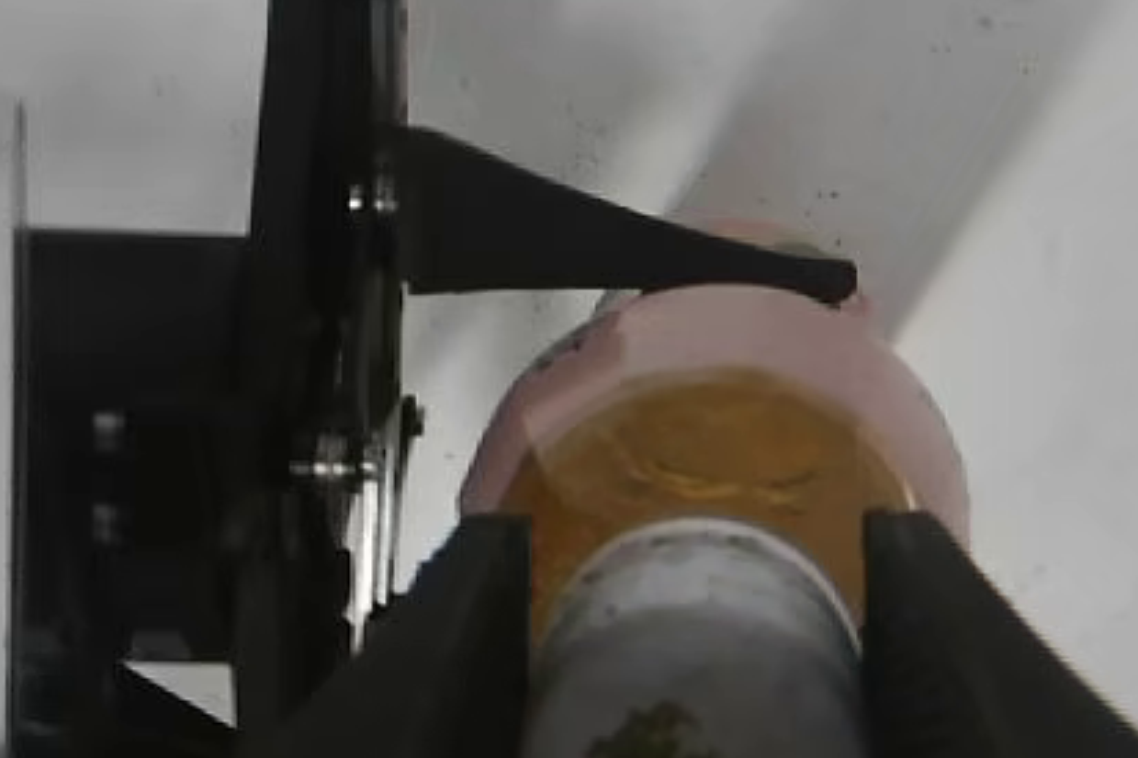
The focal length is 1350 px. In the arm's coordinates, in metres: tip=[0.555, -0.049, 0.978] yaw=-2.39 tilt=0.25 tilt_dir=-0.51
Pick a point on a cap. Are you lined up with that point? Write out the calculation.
Cap: pixel (690, 737)
Spot straight below the gripper: (702, 615)
Offset right in the picture ≈ 0.000 m
Offset up in the picture ≈ -0.004 m
Picture right, in the arm's axes = (cos(yaw), sin(yaw)) = (cos(-2.39), sin(-2.39)) = (-0.731, -0.683)
Picture up, in the arm's axes = (-sin(yaw), cos(yaw)) = (0.683, -0.731)
Move = offset right · picture right + offset up · picture up = 0.000 · (-0.731, -0.683) + (-0.004) · (0.683, -0.731) = (-0.003, 0.003) m
Target = tip + move = (0.555, -0.049) + (-0.003, 0.003) = (0.552, -0.046) m
Distance to move = √((-0.003)² + 0.003²) = 0.004 m
Lined up (within 0.02 m)? 0.004 < 0.02, so yes
